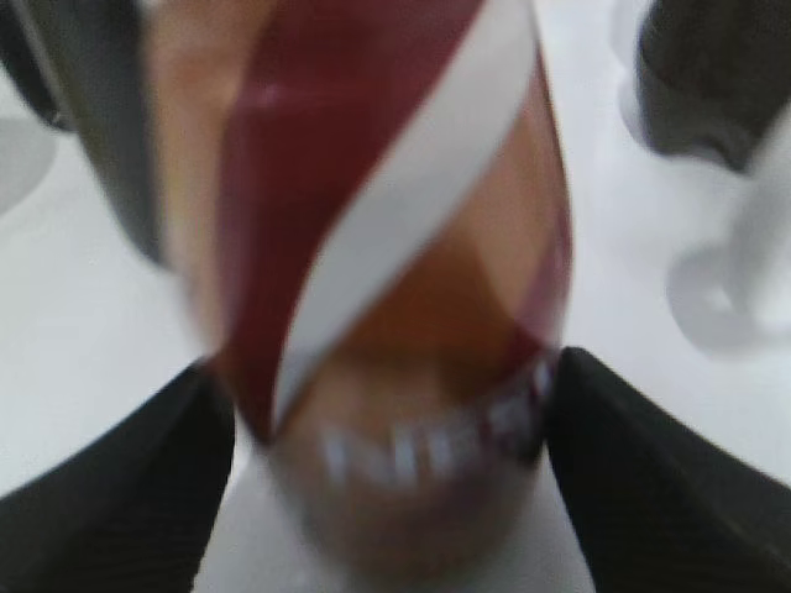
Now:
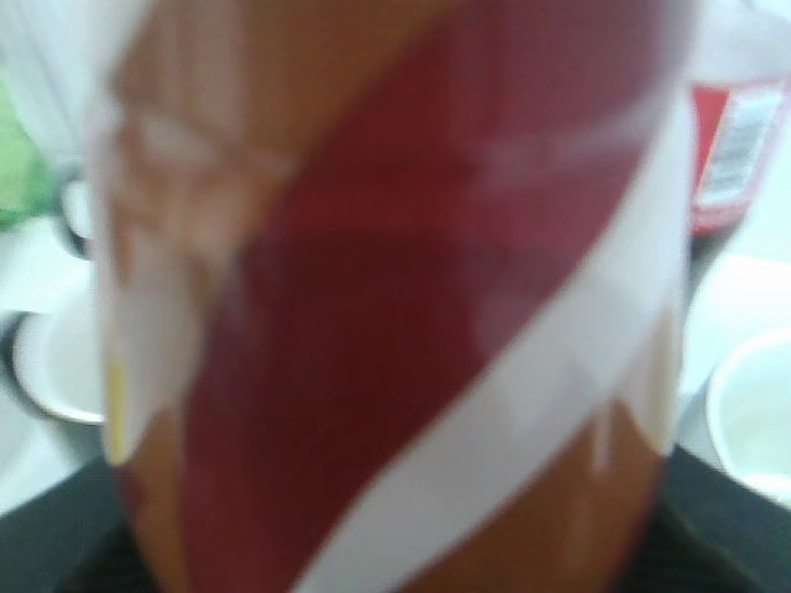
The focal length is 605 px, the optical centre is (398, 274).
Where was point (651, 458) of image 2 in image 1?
on the gripper
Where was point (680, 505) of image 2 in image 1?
on the gripper
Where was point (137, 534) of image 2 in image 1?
on the gripper
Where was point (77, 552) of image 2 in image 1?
on the gripper
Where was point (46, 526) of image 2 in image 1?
on the gripper
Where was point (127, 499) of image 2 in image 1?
on the gripper
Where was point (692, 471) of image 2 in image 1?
on the gripper
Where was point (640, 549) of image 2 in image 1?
on the gripper
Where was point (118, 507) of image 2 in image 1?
on the gripper
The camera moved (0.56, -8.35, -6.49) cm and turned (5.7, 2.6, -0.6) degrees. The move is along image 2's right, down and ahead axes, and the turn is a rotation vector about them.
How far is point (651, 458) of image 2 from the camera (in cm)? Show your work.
Same point in image 1: it moves with the camera, so can't triangulate
Depth ≈ 8.1 cm
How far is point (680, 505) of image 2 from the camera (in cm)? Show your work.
Same point in image 1: it moves with the camera, so can't triangulate
Depth ≈ 7.0 cm
